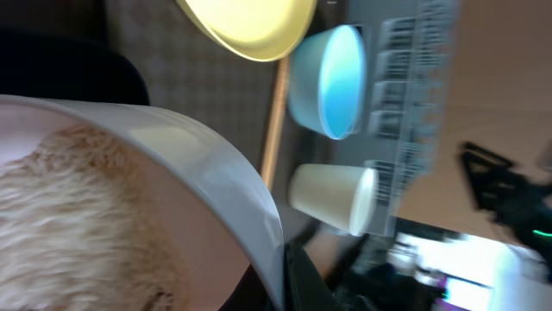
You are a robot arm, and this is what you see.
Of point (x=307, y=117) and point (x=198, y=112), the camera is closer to point (x=198, y=112).
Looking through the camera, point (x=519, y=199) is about 34 centimetres away.
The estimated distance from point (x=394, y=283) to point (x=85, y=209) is 52 centimetres.
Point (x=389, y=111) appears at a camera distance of 38 centimetres.
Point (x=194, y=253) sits 12 centimetres from the camera.
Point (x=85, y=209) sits 11 centimetres from the camera.
